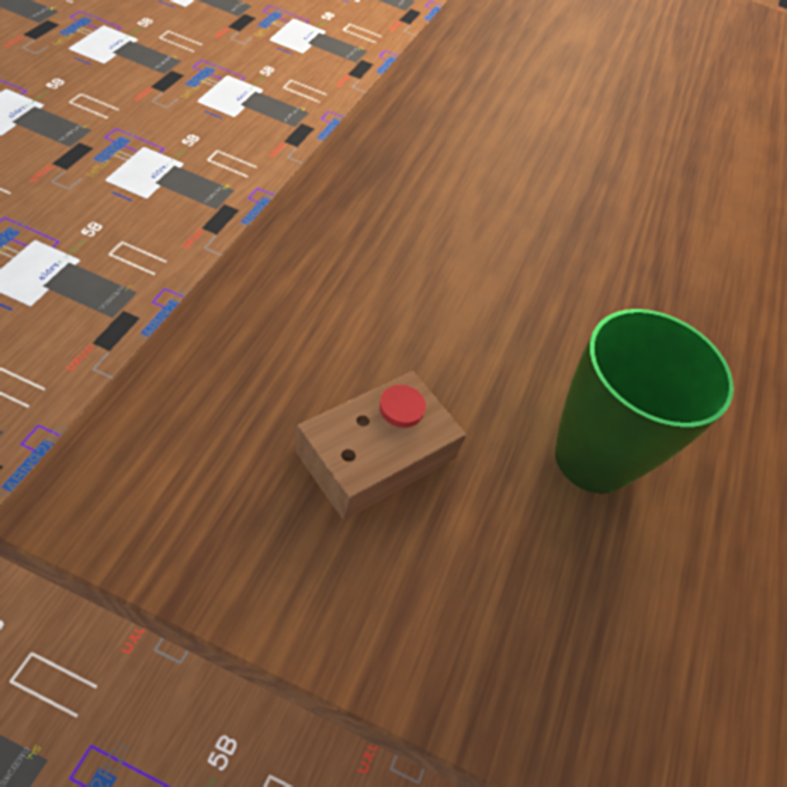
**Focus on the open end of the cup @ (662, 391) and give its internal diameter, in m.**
0.080

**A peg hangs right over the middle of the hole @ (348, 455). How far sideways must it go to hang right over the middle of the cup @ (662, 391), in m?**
0.172

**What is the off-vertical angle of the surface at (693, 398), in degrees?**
6

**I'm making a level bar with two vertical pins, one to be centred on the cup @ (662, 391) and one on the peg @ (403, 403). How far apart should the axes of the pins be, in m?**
0.137

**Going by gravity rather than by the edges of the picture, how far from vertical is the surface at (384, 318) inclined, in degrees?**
90

